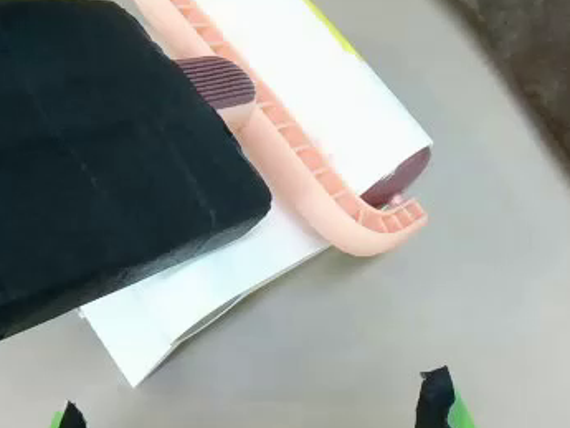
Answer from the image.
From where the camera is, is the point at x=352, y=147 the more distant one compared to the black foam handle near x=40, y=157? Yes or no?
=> Yes.
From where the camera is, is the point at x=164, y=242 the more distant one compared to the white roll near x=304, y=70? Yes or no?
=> No.
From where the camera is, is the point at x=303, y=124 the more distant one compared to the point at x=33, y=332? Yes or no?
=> No.
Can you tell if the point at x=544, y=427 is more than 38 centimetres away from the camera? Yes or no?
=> No.
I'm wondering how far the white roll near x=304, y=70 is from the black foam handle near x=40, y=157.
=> 10.7 centimetres.
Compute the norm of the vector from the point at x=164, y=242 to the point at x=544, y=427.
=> 19.1 centimetres.
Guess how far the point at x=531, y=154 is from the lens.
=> 24.7 centimetres.
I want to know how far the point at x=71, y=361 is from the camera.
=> 24.2 centimetres.
